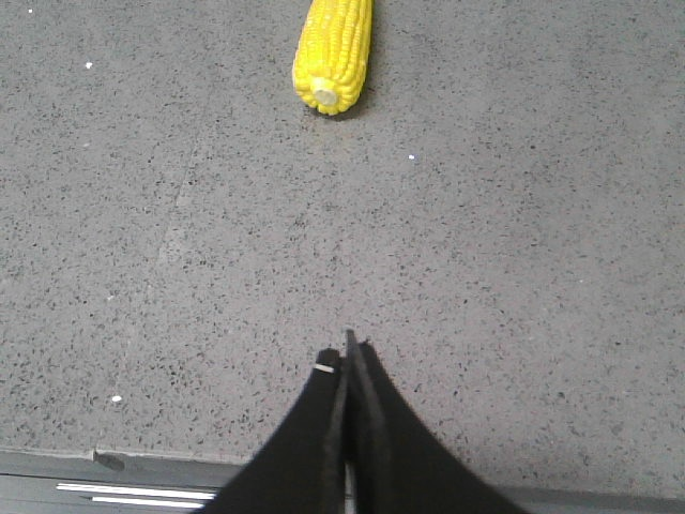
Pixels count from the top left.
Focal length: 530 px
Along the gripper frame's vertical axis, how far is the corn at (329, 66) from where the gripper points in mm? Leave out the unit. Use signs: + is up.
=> 58
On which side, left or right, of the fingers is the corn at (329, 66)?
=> left
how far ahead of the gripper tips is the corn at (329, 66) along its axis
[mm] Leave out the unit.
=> 282
